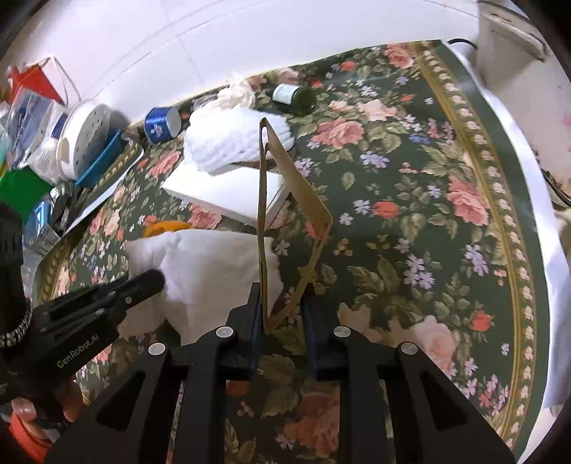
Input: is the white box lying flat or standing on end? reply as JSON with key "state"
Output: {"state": "lying flat"}
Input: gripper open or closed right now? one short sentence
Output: I can't tell from this view, as it doesn't clearly show both jaws.
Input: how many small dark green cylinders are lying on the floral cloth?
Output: just one
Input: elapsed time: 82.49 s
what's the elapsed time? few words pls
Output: 82.49 s
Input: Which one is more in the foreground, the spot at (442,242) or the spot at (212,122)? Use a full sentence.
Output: Of the spot at (442,242) and the spot at (212,122), the one in front from the camera's view is the spot at (442,242).
